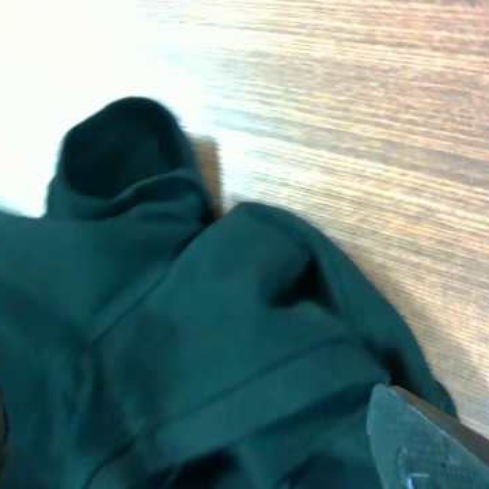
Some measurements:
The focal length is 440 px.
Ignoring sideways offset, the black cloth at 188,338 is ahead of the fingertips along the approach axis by 9 centimetres.
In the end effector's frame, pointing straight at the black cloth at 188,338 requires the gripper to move down.
